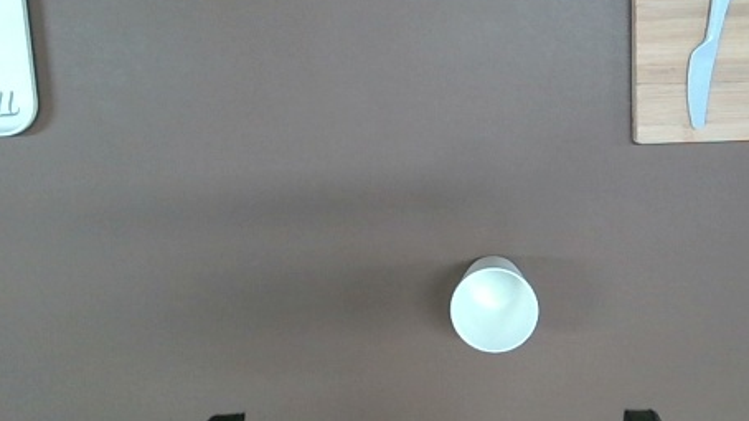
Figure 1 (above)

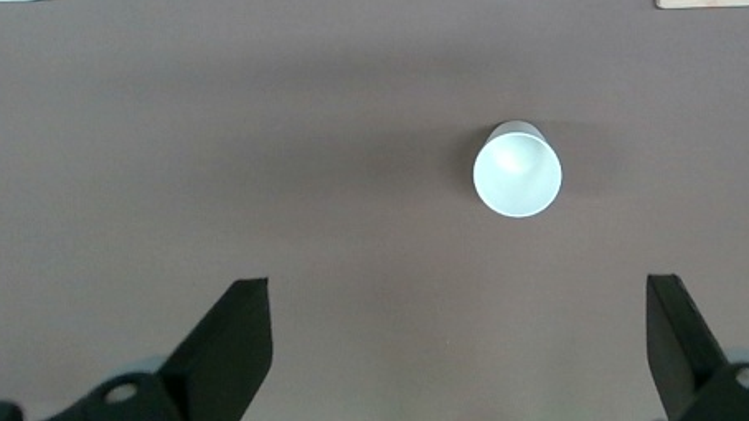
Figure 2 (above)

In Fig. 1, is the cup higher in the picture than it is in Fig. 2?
no
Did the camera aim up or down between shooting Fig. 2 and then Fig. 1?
up
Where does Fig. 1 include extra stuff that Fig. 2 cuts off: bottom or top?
top
